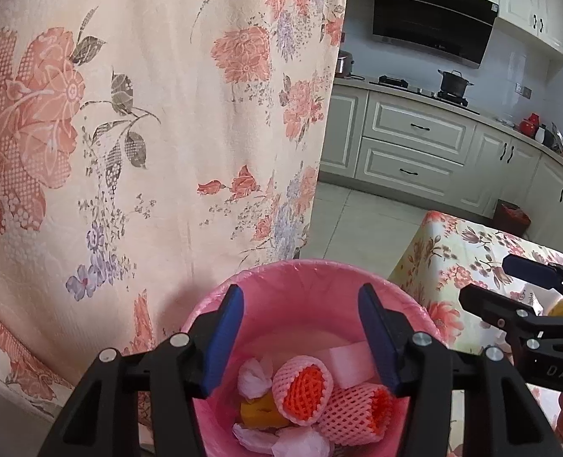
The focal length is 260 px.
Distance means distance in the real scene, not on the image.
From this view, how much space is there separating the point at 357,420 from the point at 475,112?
176.7 centimetres

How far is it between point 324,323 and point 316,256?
949 mm

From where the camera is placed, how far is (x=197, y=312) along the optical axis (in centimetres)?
21.4

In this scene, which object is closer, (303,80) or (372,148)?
(303,80)

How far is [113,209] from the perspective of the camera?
15.2 centimetres

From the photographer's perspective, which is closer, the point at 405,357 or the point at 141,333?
the point at 405,357

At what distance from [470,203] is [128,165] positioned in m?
1.944

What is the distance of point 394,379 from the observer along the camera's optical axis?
0.067m

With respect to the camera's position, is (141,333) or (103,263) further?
(141,333)

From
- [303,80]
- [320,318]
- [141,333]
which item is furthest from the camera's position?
[303,80]

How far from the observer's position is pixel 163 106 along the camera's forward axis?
17.3 cm

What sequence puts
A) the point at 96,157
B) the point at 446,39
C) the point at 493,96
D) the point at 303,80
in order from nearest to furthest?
the point at 96,157 < the point at 303,80 < the point at 446,39 < the point at 493,96

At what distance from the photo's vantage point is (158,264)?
0.220 m

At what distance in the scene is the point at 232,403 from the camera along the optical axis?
0.868 ft

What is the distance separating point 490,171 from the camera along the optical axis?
128.9 centimetres

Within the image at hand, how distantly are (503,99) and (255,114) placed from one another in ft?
7.477

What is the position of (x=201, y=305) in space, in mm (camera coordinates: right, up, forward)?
(-74, -70, 220)

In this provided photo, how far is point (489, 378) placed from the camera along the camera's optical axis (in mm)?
49

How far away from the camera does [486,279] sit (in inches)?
13.36

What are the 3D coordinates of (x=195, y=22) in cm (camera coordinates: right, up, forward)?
(-7.7, 17.3, 15.8)

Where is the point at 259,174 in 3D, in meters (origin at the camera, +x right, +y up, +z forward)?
(-0.028, 0.068, 0.322)

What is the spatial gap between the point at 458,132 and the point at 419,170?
1.262ft

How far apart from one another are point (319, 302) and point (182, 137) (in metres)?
0.234
